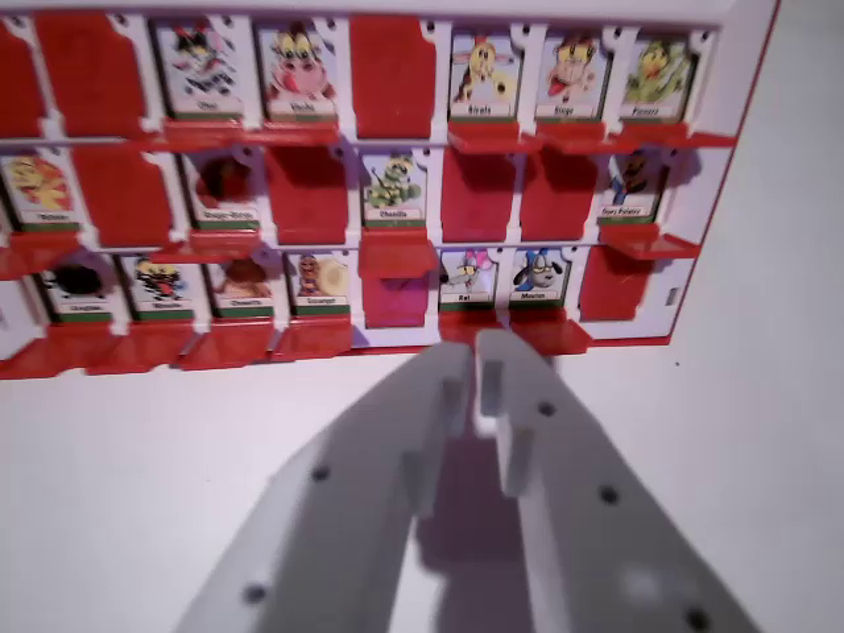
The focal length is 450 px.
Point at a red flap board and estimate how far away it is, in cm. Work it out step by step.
Position in the image: (393, 60)
Opposite edges: (352, 77), (434, 77)
Size in pixels = 434 − 352 = 82 px
Actual size ≈ 2.7 cm
Depth = focal length × actual size / size in pixels = 450 × 2.7 / 82 = 14.8 cm
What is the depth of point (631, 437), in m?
0.21
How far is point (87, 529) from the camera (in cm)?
17.6
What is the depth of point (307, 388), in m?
0.20
